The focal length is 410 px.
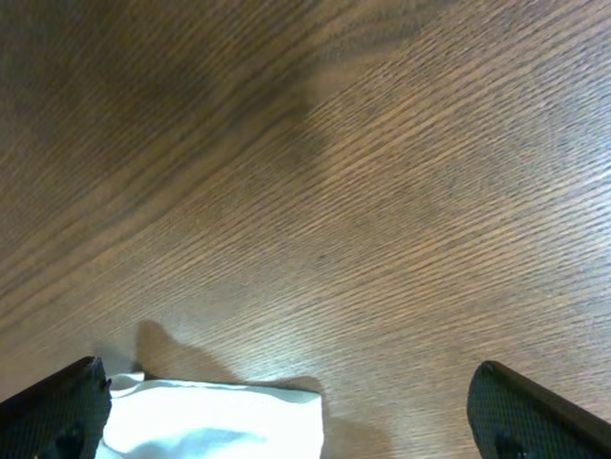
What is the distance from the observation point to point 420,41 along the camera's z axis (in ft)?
0.44

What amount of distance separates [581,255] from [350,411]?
13.2cm

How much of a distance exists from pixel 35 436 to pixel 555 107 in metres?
0.16

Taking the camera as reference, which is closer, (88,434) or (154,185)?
(88,434)

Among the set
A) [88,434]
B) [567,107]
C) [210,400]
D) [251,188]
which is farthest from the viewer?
[210,400]

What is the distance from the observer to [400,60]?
0.14 meters

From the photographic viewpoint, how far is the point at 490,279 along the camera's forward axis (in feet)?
0.54

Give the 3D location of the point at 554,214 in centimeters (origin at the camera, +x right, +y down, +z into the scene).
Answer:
(8.7, -0.5, 14.8)

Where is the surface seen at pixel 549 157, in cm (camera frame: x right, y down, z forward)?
(8.1, -2.4, 14.0)

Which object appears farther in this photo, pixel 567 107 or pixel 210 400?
pixel 210 400

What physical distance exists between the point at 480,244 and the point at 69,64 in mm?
183

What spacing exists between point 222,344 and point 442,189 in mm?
139

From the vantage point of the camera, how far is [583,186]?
141mm

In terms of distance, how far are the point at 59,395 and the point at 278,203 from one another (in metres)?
0.11

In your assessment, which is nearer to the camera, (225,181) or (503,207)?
(503,207)

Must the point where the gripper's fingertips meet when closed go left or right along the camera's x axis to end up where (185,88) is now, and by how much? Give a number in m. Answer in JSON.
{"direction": "left", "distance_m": 0.044}

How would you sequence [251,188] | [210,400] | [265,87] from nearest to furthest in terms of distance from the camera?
[265,87]
[251,188]
[210,400]

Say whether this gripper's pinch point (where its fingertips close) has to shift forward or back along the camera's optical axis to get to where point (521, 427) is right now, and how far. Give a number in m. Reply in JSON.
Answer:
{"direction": "back", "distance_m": 0.018}

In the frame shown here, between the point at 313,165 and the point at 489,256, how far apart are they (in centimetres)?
7.6

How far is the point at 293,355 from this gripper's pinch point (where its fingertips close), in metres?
0.12

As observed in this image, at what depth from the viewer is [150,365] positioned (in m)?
0.24

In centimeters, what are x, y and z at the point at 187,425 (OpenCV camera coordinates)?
(-7.3, 12.0, 25.1)

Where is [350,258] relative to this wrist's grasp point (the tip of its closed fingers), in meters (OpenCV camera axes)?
(0.023, -0.022, 0.082)

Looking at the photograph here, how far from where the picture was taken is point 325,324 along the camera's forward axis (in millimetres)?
196

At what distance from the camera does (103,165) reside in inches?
7.39

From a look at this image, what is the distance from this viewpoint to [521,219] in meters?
0.15

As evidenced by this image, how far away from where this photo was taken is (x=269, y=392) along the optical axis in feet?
0.75
